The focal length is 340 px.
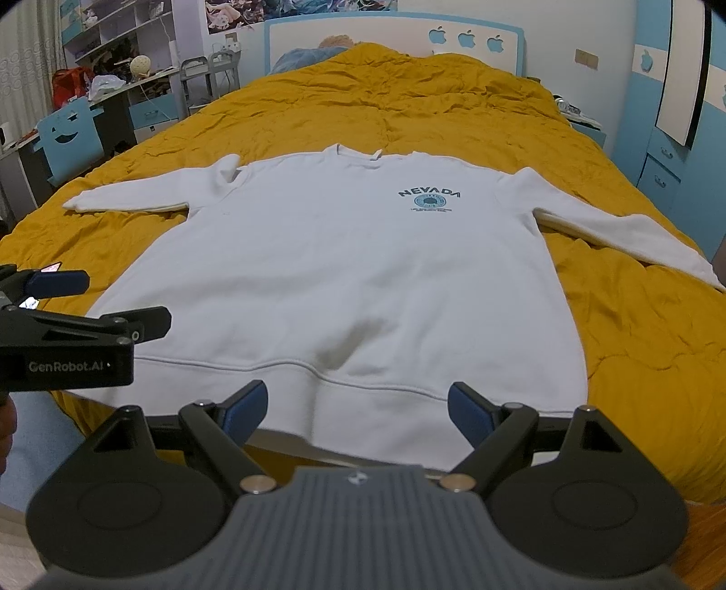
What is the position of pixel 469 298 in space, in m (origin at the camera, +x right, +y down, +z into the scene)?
(0.100, -0.006, 0.296)

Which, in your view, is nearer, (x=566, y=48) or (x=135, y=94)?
(x=566, y=48)

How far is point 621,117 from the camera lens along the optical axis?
146.2 cm

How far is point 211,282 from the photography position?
0.30 metres

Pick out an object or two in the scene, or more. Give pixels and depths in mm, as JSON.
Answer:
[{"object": "headboard", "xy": [389, 41], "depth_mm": 1521}]

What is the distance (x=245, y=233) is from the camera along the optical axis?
40.6 cm

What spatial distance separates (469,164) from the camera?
59.5 cm

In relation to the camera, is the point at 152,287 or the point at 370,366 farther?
the point at 152,287

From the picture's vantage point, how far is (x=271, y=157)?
659 mm

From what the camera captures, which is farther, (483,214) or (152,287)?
(483,214)

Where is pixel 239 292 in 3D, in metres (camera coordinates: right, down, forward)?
(-0.110, -0.012, 0.300)

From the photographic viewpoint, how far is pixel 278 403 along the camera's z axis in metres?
0.20

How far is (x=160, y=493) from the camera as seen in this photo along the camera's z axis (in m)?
0.05

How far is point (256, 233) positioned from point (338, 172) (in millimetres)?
239

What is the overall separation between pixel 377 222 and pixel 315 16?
1.96 metres

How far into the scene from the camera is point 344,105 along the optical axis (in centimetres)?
107.2

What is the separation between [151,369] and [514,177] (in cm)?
60.2

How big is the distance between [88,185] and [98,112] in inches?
67.62
